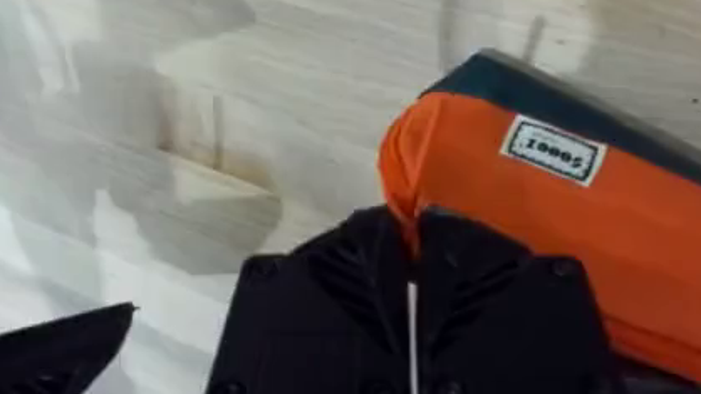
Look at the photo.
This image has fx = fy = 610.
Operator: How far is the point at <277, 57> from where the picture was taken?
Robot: 32 cm.
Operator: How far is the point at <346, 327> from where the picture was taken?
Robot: 13 cm.
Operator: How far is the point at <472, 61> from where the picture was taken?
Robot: 26 cm.
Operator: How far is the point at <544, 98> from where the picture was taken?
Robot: 25 cm.
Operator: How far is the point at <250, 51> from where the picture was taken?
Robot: 32 cm.
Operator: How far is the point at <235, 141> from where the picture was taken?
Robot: 35 cm.
